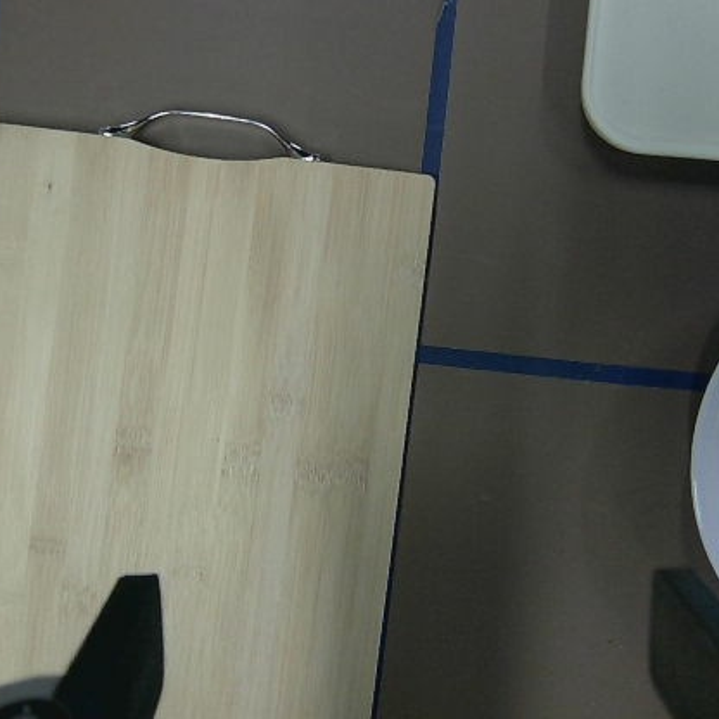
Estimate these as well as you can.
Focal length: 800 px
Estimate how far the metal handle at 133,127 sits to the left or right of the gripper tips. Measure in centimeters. Roughly 11.9 cm to the left.
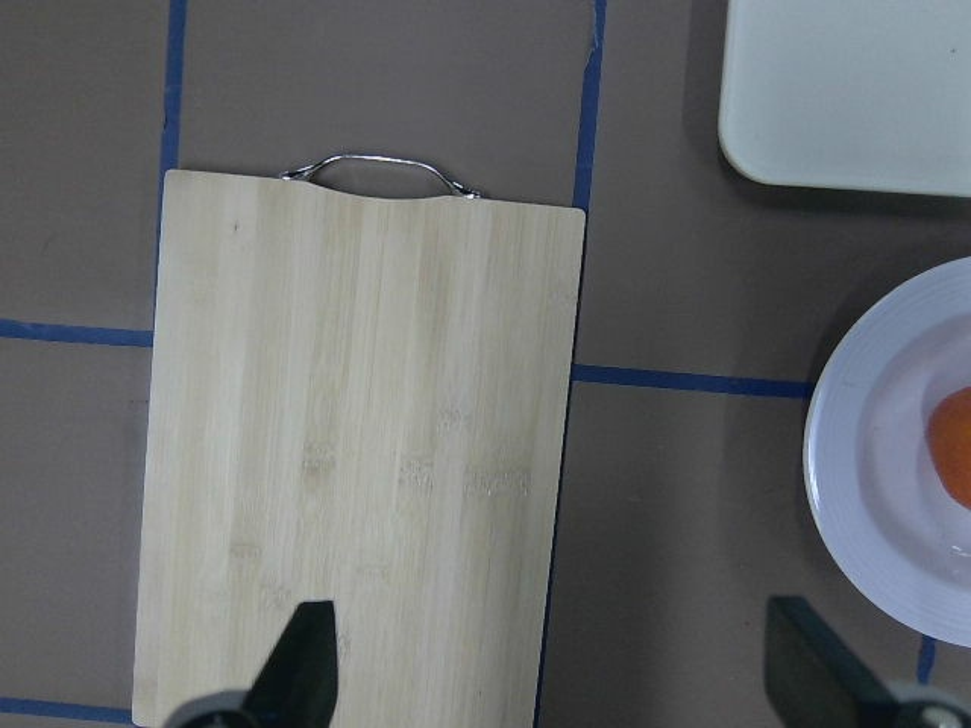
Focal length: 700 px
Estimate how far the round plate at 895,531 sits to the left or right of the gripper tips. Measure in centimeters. Roughly 22.0 cm to the right.
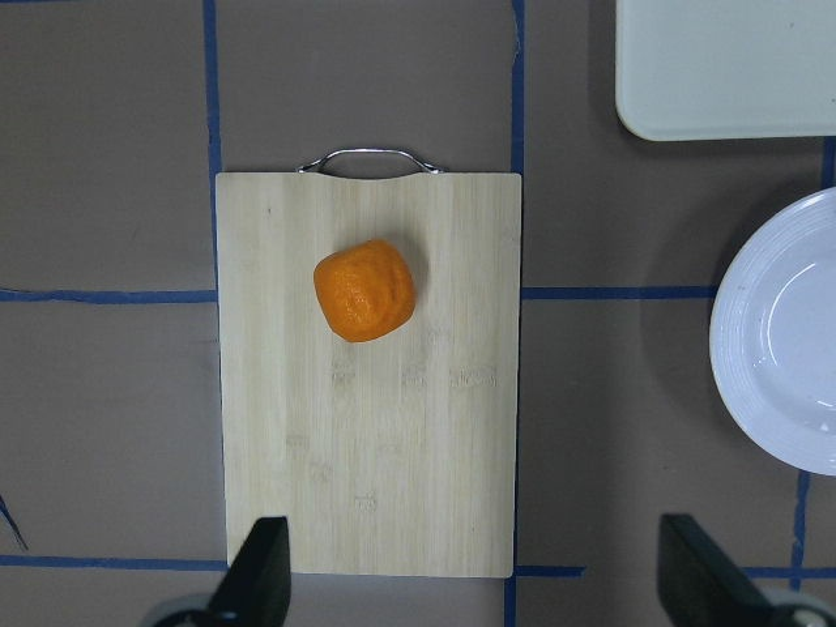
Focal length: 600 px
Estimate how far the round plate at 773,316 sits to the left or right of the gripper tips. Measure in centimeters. Roughly 25.9 cm to the right.
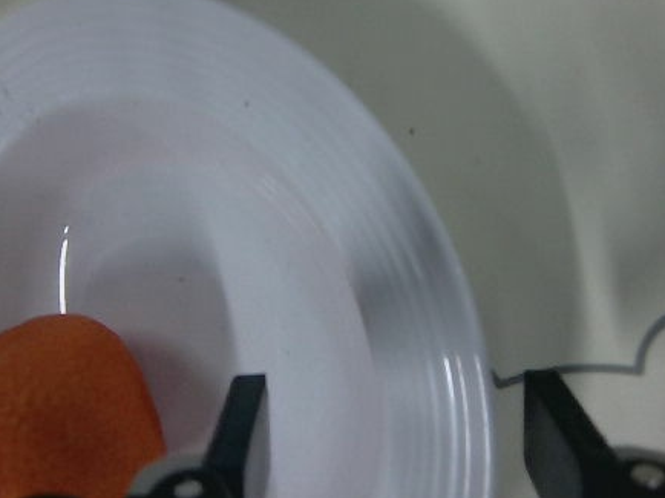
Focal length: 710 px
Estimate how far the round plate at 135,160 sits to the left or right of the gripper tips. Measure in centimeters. Roughly 7.7 cm to the left.
